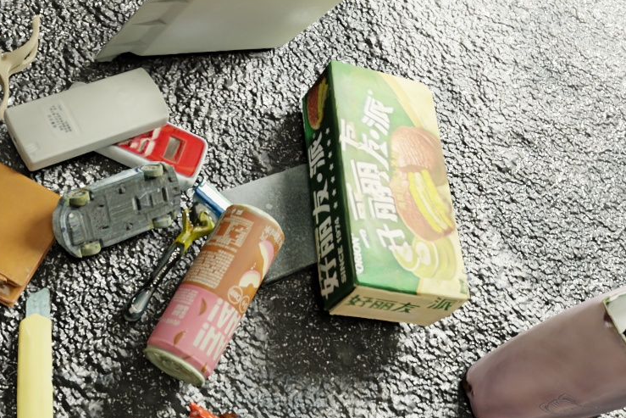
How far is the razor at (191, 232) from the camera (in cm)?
66.5
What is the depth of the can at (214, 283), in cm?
63.4
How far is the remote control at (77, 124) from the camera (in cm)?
66.5
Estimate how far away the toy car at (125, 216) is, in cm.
64.7
